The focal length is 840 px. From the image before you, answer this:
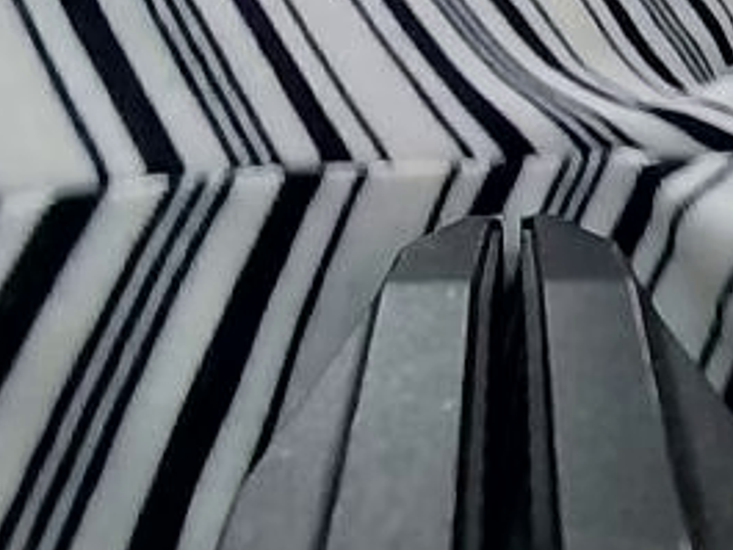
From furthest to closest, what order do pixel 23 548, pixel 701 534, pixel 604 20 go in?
pixel 604 20 → pixel 23 548 → pixel 701 534

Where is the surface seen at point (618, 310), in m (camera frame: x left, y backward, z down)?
(-0.022, -0.073, 0.003)

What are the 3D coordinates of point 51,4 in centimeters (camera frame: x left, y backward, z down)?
(3.9, -11.1, -3.4)

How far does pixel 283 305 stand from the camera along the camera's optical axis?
98 millimetres

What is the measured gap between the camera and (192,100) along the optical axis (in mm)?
108

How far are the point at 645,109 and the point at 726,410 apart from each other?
0.230 ft

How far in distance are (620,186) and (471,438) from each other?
0.056 m

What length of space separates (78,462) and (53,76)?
0.046 m

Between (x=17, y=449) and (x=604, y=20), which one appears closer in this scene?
(x=17, y=449)

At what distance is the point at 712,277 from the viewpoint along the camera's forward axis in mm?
105

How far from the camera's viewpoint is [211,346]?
9.5 centimetres

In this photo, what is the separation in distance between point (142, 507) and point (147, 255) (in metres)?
0.026

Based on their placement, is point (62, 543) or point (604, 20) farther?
point (604, 20)

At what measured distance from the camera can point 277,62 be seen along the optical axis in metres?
0.116

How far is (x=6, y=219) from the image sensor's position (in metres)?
0.096

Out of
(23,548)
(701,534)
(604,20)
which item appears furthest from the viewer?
(604,20)

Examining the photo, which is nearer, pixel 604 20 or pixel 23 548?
pixel 23 548

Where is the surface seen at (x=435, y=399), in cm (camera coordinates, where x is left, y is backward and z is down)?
(-0.6, -6.9, 1.0)

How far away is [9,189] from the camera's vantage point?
98 mm

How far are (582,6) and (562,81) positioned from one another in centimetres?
2.3

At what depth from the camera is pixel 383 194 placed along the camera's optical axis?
0.105 metres

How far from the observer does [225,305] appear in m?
0.097

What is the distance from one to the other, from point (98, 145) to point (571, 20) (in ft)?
0.263
